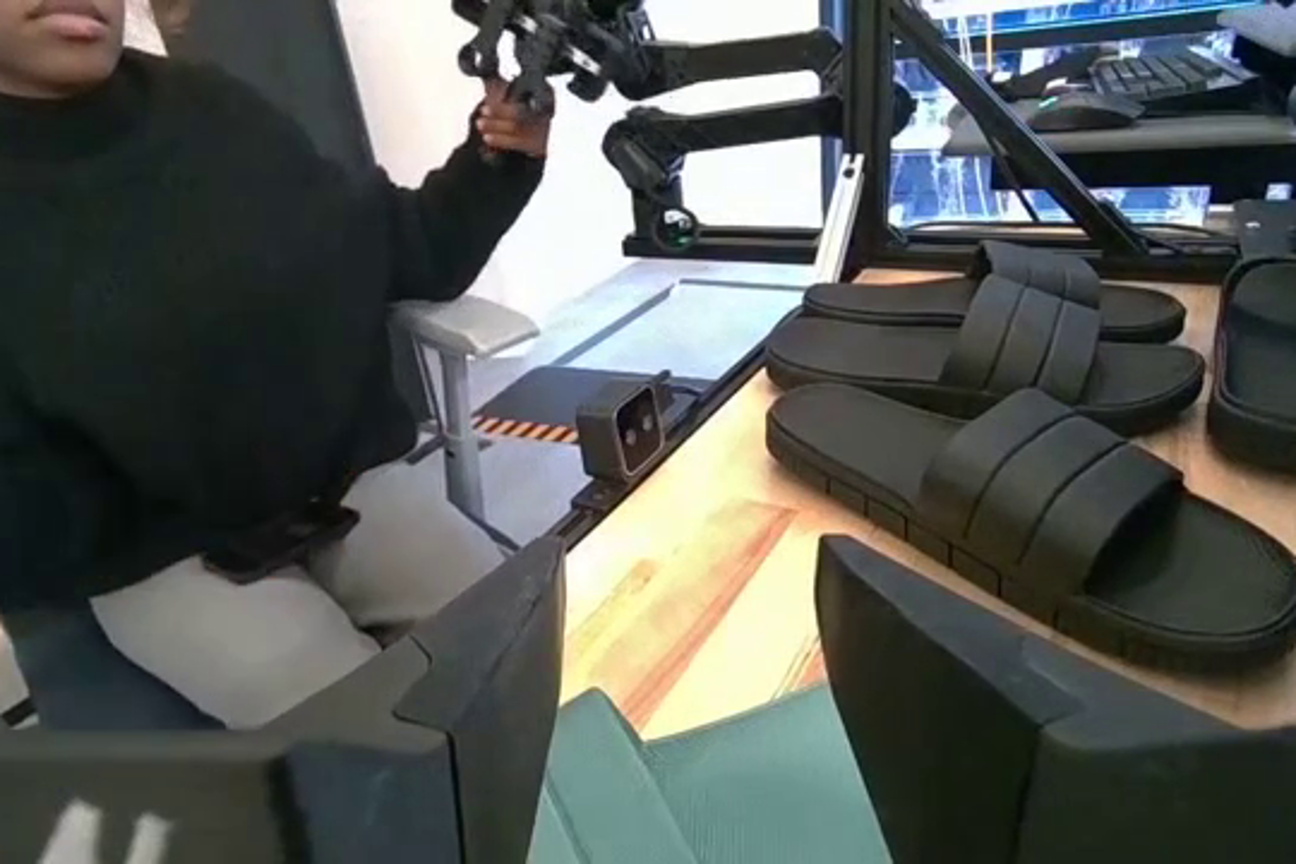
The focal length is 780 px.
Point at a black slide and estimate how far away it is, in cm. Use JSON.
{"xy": [1021, 493], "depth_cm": 31.0}
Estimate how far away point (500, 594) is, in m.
0.085
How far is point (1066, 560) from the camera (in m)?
0.298
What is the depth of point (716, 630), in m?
0.341
